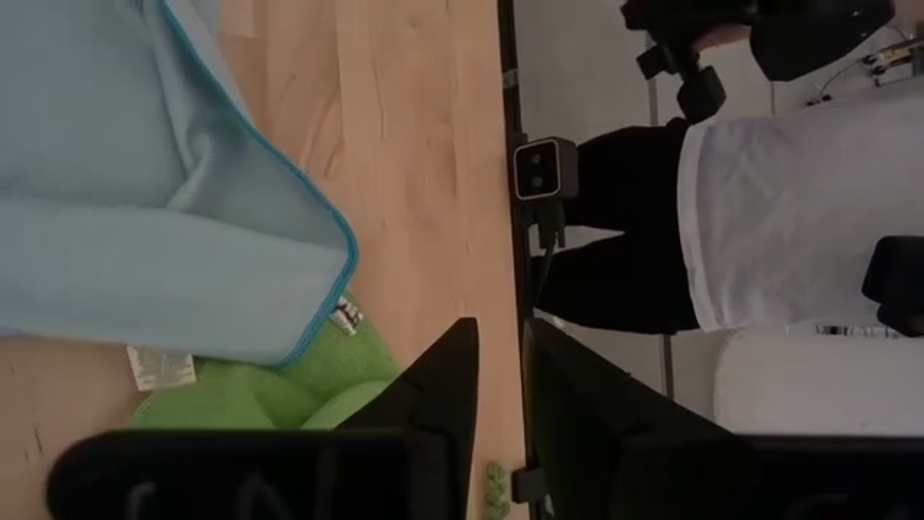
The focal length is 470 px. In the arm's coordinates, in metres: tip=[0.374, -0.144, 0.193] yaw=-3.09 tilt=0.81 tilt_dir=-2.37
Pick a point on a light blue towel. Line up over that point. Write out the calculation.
Light blue towel: at (178, 244)
Where the gripper would land: (269, 341)
Offset right in the picture ≈ -0.048 m
Offset up in the picture ≈ 0.050 m
Picture right, in the arm's axes = (cos(yaw), sin(yaw)) = (cos(-3.09), sin(-3.09)) = (-0.999, -0.052)
Picture up, in the arm's axes = (-sin(yaw), cos(yaw)) = (0.052, -0.999)
Move = offset right × picture right + offset up × picture up = -0.048 × (-0.999, -0.052) + 0.050 × (0.052, -0.999) = (0.051, -0.047) m
Goal = tip + move = (0.374, -0.144) + (0.051, -0.047) = (0.425, -0.191) m
Distance to move = √(0.051² + (-0.047)²) = 0.069 m
Lined up before moving (within 0.02 m)? 0.069 ≥ 0.02, so no
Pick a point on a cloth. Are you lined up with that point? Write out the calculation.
Cloth: at (309, 395)
Where the gripper would land: (269, 341)
Offset right in the picture ≈ 0.024 m
Offset up in the picture ≈ -0.030 m
Picture right, in the arm's axes = (cos(yaw), sin(yaw)) = (cos(-3.09), sin(-3.09)) = (-0.999, -0.052)
Picture up, in the arm's axes = (-sin(yaw), cos(yaw)) = (0.052, -0.999)
Move = offset right × picture right + offset up × picture up = 0.024 × (-0.999, -0.052) + (-0.030) × (0.052, -0.999) = (-0.026, 0.029) m
Goal = tip + move = (0.374, -0.144) + (-0.026, 0.029) = (0.348, -0.115) m
Distance to move = √((-0.026)² + 0.029²) = 0.039 m
Lined up (within 0.02 m)? 0.039 ≥ 0.02, so no
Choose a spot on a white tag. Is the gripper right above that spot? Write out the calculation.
White tag: at (165, 370)
Where the gripper would land: (269, 341)
Offset right in the picture ≈ -0.049 m
Offset up in the picture ≈ -0.014 m
Picture right, in the arm's axes = (cos(yaw), sin(yaw)) = (cos(-3.09), sin(-3.09)) = (-0.999, -0.052)
Picture up, in the arm's axes = (-sin(yaw), cos(yaw)) = (0.052, -0.999)
Move = offset right × picture right + offset up × picture up = -0.049 × (-0.999, -0.052) + (-0.014) × (0.052, -0.999) = (0.048, 0.017) m
Goal = tip + move = (0.374, -0.144) + (0.048, 0.017) = (0.422, -0.127) m
Distance to move = √(0.048² + 0.017²) = 0.051 m
Lined up (within 0.02 m)? 0.051 ≥ 0.02, so no
